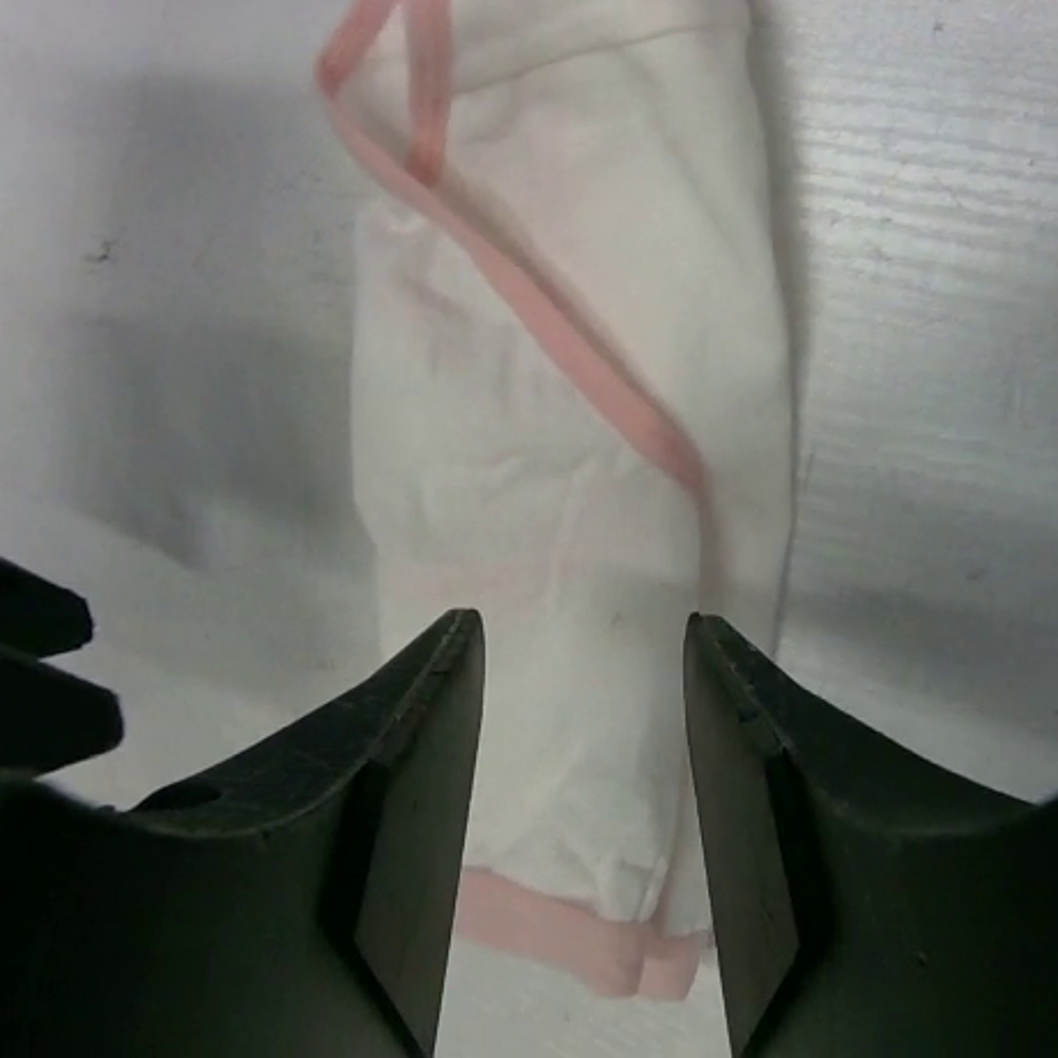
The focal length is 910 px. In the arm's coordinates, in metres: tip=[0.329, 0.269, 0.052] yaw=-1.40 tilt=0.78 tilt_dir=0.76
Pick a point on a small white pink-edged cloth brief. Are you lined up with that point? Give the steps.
Small white pink-edged cloth brief: pixel (576, 419)
Going straight down, the gripper lands at: (657, 558)
Offset right in the picture: about -0.019 m
Offset up in the picture: about 0.026 m
Picture right, in the arm's axes = (cos(yaw), sin(yaw)) = (cos(-1.40), sin(-1.40)) = (0.170, -0.985)
Picture up, in the arm's axes = (-sin(yaw), cos(yaw)) = (0.985, 0.170)
Move = offset right * picture right + offset up * picture up = -0.019 * (0.170, -0.985) + 0.026 * (0.985, 0.170) = (0.022, 0.023) m
Target = tip + move = (0.329, 0.269) + (0.022, 0.023) = (0.351, 0.292) m
Length of the move = sqrt(0.022^2 + 0.023^2) = 0.032 m
Lined up (within 0.02 m)? 0.032 >= 0.02, so no
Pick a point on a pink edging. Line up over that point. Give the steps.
Pink edging: pixel (622, 960)
Going straight down, the gripper lands at: (657, 558)
Offset right in the picture: about -0.004 m
Offset up in the picture: about -0.094 m
Picture right, in the arm's axes = (cos(yaw), sin(yaw)) = (cos(-1.40), sin(-1.40)) = (0.170, -0.985)
Picture up, in the arm's axes = (-sin(yaw), cos(yaw)) = (0.985, 0.170)
Move = offset right * picture right + offset up * picture up = -0.004 * (0.170, -0.985) + (-0.094) * (0.985, 0.170) = (-0.093, -0.012) m
Target = tip + move = (0.329, 0.269) + (-0.093, -0.012) = (0.236, 0.257) m
Length of the move = sqrt((-0.093)^2 + (-0.012)^2) = 0.094 m
Lined up before the move (within 0.02 m)? 0.094 >= 0.02, so no
